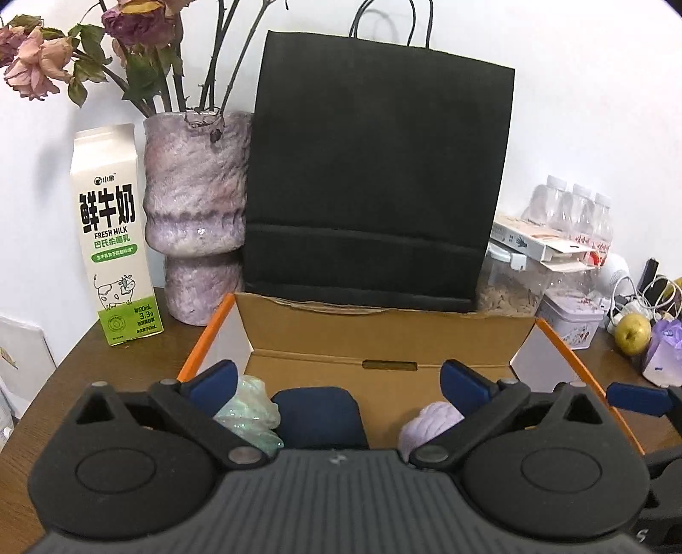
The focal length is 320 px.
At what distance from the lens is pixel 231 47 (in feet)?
1.007

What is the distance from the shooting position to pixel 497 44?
0.308 m

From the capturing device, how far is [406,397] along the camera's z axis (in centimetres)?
28.5

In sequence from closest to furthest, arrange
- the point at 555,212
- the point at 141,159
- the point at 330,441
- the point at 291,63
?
the point at 330,441 → the point at 291,63 → the point at 141,159 → the point at 555,212

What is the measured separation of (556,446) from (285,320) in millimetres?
267

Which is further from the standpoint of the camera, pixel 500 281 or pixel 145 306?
pixel 500 281

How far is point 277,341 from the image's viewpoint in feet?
1.021

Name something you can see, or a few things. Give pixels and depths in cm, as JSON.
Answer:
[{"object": "open cardboard box", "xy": [383, 336], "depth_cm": 30.8}]

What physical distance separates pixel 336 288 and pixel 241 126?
19.2 centimetres

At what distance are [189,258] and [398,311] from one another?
22.3cm

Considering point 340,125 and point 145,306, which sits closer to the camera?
point 340,125

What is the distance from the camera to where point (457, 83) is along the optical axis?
0.245 m

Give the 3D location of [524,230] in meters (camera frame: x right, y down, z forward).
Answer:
(0.223, -0.064, 0.332)

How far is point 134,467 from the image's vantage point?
0.046 m

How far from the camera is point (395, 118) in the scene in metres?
0.267

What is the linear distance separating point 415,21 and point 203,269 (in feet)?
1.335

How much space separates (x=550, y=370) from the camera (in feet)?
0.855

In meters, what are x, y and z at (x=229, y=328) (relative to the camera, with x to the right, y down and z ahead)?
(-0.096, 0.039, 0.264)
